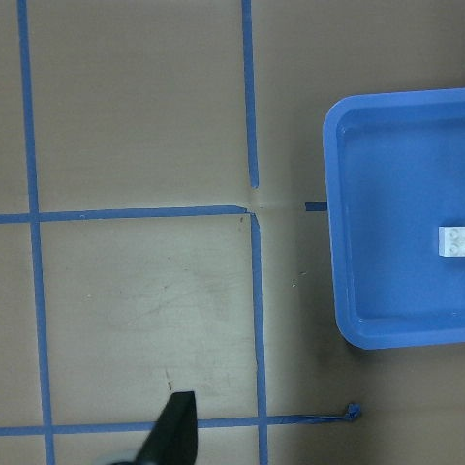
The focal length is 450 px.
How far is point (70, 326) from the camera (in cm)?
50.1
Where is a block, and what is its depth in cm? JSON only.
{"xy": [456, 239], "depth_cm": 48.5}
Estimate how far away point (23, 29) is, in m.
0.483
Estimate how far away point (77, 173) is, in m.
0.493
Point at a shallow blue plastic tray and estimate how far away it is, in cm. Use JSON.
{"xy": [419, 162], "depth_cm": 49.9}
